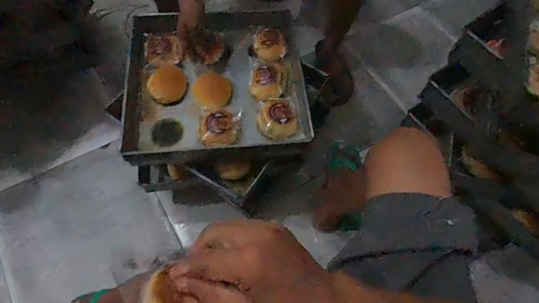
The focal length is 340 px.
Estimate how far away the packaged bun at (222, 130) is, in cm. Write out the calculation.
Edge pixels: (197, 128), (241, 128)
Real span ~ 10.1 cm
Apparent span = 241 - 197 = 44 px
Depth = focal length * real span / apparent span = 340 * 10.1 / 44 = 78.0 cm
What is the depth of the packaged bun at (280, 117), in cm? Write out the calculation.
Edge pixels: (277, 98), (277, 140)
Real span ~ 9.8 cm
Apparent span = 140 - 98 = 42 px
Depth = focal length * real span / apparent span = 340 * 9.8 / 42 = 79.3 cm
